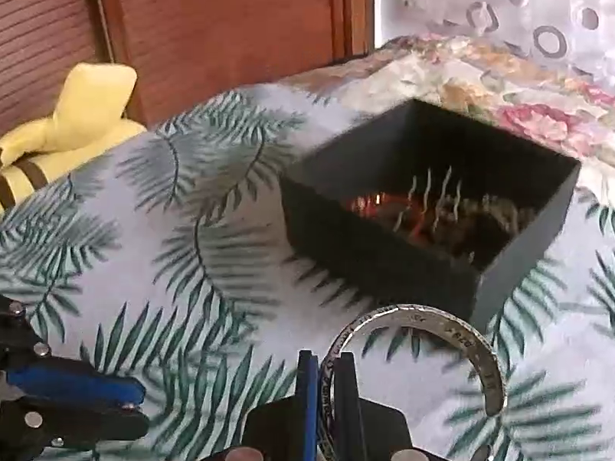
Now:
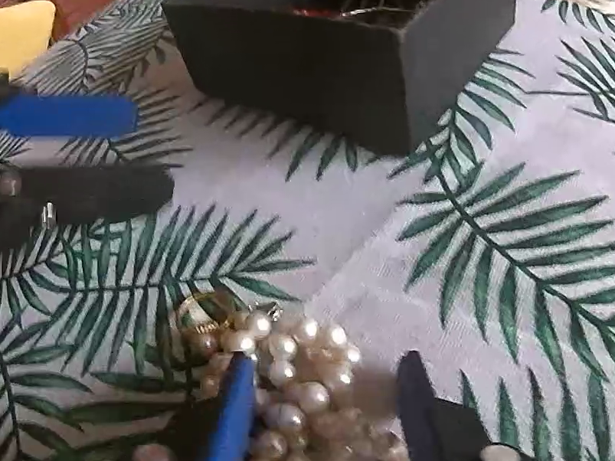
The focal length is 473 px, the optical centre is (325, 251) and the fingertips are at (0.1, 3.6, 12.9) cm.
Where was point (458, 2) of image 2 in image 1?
[524, 240]
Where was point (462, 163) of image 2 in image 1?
[499, 366]
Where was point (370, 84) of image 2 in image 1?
[445, 304]
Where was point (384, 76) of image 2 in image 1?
[458, 304]
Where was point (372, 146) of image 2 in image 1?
[433, 339]
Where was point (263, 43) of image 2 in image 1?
[366, 242]
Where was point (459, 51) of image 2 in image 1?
[514, 270]
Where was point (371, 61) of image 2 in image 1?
[451, 293]
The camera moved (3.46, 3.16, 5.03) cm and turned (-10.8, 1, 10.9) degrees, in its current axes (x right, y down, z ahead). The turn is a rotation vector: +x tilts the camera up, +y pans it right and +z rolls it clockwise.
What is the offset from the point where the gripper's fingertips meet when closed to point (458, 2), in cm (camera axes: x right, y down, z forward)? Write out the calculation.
Same point in image 1: (524, 240)
Lens distortion: too large to triangulate
Estimated depth: about 15.5 cm
Right of the camera: about 5.0 cm
Down from the camera: about -9.3 cm
Offset = (right, down, depth) - fingertips = (5.0, -9.3, 15.5) - (0.1, 3.6, 12.9) = (4.9, -12.9, 2.6) cm
Would the fingertips close on that exact spot? no
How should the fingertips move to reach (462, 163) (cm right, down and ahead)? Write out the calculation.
Same point in image 1: (499, 366)
Lens distortion: too large to triangulate
Estimated depth: about 17.1 cm
Right of the camera: about 5.2 cm
Down from the camera: about -3.3 cm
Offset = (right, down, depth) - fingertips = (5.2, -3.3, 17.1) - (0.1, 3.6, 12.9) = (5.1, -6.9, 4.2) cm
Would the fingertips close on that exact spot? no
